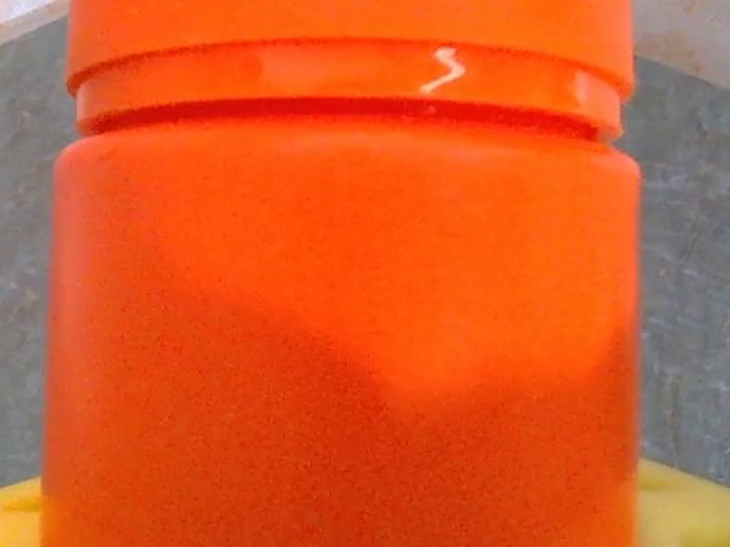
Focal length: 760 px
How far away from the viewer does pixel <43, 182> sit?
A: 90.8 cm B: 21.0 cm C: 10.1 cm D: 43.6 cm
D
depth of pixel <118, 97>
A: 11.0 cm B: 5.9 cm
B
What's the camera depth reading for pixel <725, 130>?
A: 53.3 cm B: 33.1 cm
A
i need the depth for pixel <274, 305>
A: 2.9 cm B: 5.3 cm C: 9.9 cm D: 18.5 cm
B
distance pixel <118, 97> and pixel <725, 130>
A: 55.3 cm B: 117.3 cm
A
